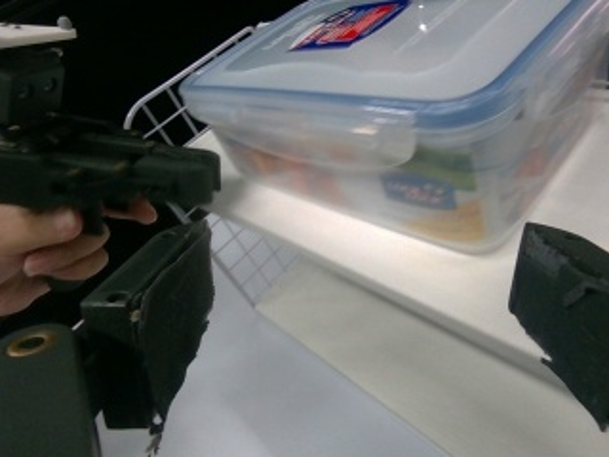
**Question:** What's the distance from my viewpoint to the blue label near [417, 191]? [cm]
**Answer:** The camera is separated from the blue label near [417, 191] by 15.8 centimetres.

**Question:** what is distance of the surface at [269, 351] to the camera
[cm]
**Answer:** The surface at [269, 351] has a depth from the camera of 42.1 centimetres.

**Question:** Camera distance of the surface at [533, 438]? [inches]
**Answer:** The depth of the surface at [533, 438] is 10.3 inches.

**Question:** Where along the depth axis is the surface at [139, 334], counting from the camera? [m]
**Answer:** The surface at [139, 334] sits 0.070 metres from the camera.

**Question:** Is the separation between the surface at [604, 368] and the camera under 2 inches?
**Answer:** No.

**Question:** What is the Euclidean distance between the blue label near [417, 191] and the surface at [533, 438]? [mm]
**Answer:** The real-world distance between the blue label near [417, 191] and the surface at [533, 438] is approximately 212 millimetres.

